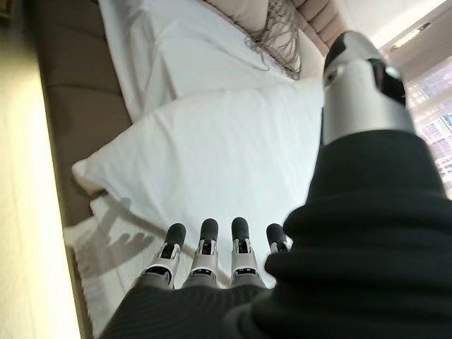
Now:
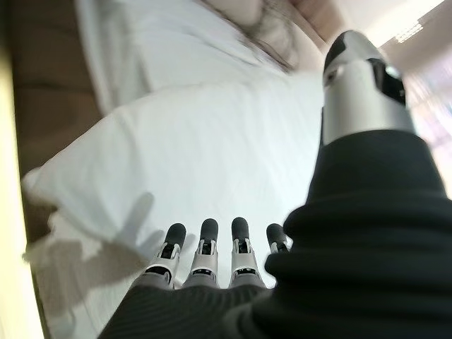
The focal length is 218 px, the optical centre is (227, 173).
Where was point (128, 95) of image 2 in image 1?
[153, 97]
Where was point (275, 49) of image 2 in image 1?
[281, 54]
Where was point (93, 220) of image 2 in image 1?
[138, 205]
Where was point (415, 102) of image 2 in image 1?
[412, 107]
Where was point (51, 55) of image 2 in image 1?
[81, 57]
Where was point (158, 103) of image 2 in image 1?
[188, 107]
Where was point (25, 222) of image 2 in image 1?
[67, 208]
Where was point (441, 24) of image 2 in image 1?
[438, 32]
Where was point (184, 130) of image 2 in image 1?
[211, 131]
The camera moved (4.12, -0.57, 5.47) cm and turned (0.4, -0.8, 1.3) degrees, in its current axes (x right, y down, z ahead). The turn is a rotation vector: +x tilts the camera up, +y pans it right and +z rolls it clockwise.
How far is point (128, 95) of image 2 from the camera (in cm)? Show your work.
Match in image 1: (153, 97)
Lens distortion: small
Without the rotation = (153, 97) rotated by (-0.4, 0.8, -1.3) degrees = (155, 101)
Parallax in x = 155 - 128 = 27 px
Pixels from centre = 155 - 227 = -72 px
Depth = (focal length · move right - pixels from centre · move ahead) / parallax = (218 · 4.12 - (-72) · 5.47) / 27 = (898.16 - (-393.84)) / 27 = 1292 / 27 = 47.9 cm
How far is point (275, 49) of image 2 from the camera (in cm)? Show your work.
Match in image 1: (281, 54)
Lens distortion: small
Without the rotation = (281, 54) rotated by (-0.4, 0.8, -1.3) degrees = (281, 54)
Parallax in x = 281 - 275 = 6 px, too small to triangulate
Depth by eye ≈ 115.7 cm
